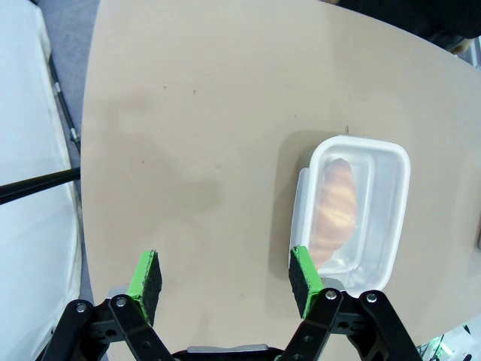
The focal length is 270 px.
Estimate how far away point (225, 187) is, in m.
0.305
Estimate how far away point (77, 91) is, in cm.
101.7
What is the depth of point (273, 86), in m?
0.295
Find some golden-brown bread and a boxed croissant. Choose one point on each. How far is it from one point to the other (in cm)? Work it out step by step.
Golden-brown bread: at (333, 229), depth ~ 28.1 cm
Boxed croissant: at (351, 193), depth ~ 29.2 cm
Difference across the image ~ 4.5 cm
Depth difference = 29.2 - 28.1 = 1.1 cm
Total distance = sqrt(difference across the image**2 + depth difference**2) = sqrt(4.5**2 + 1.1**2) = 4.6 cm
